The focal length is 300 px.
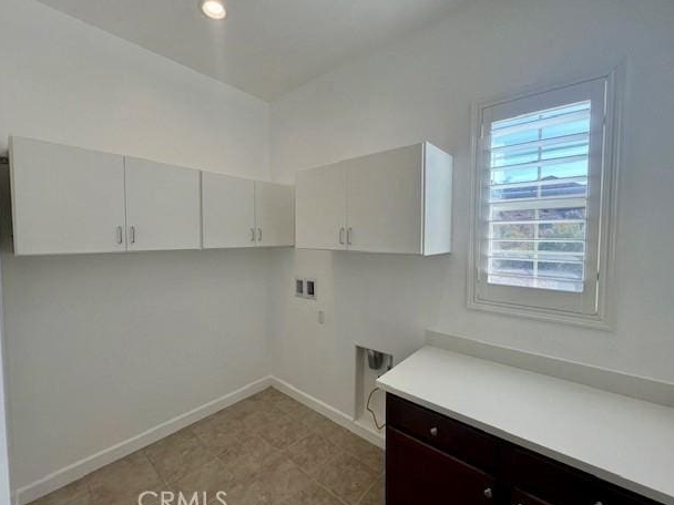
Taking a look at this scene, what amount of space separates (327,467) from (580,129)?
102 inches

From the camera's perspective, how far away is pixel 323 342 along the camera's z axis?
107 inches

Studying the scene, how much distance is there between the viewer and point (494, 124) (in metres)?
1.74

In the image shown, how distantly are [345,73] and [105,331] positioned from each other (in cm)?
269

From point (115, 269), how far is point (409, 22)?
266 cm

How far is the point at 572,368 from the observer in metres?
1.55

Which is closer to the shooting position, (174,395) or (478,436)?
(478,436)

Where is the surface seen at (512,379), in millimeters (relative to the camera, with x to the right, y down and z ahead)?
(928, 670, 1587)

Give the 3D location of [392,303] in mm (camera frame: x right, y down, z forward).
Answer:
(417, 383, 2227)

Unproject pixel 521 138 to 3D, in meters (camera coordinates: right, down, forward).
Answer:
(1.02, -0.63, 1.66)

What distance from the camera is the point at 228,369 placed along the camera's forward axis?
287 cm

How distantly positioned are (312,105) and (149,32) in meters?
1.28

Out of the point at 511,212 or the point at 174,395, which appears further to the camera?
the point at 174,395

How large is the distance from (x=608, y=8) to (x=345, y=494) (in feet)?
9.89

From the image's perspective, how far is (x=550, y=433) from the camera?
118 cm

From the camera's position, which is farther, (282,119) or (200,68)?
(282,119)

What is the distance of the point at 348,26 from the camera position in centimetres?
199

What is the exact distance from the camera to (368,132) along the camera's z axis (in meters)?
2.33

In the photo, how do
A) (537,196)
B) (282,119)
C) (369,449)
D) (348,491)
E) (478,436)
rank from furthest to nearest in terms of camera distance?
(282,119), (369,449), (348,491), (537,196), (478,436)

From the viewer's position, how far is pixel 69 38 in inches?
74.7

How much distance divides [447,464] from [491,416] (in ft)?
1.05

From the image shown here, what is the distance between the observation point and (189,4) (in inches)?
70.8

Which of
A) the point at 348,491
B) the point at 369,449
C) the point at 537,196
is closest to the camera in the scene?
the point at 537,196
